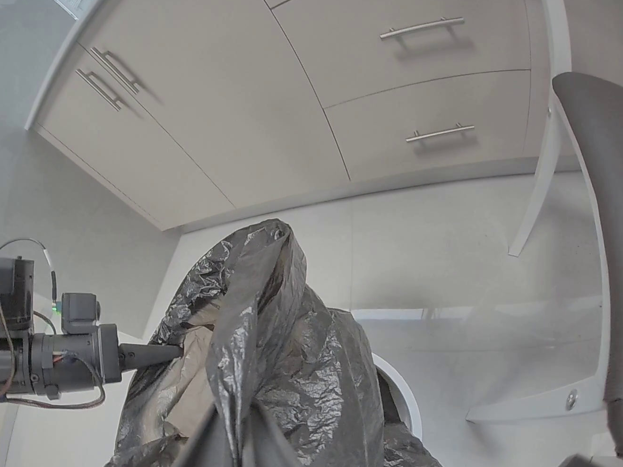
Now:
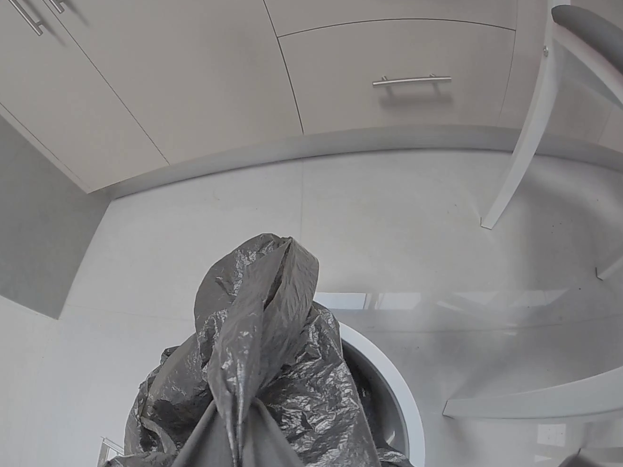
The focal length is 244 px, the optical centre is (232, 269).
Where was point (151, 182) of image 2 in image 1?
[218, 219]
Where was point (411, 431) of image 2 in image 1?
[414, 418]
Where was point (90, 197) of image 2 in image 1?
[165, 234]
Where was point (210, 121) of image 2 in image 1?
[270, 174]
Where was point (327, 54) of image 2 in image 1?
[365, 118]
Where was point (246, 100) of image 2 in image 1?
[299, 157]
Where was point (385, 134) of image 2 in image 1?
[422, 172]
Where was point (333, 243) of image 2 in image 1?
[378, 275]
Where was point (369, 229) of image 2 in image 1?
[409, 262]
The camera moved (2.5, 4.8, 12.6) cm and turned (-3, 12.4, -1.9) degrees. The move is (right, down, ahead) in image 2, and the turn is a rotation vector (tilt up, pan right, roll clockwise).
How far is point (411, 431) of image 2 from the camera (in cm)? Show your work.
Match in image 1: (414, 418)
Lens distortion: too large to triangulate
Depth ≈ 11.9 cm
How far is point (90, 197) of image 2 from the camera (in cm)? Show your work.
Match in image 1: (165, 234)
Lens distortion: too large to triangulate
Depth ≈ 84.7 cm
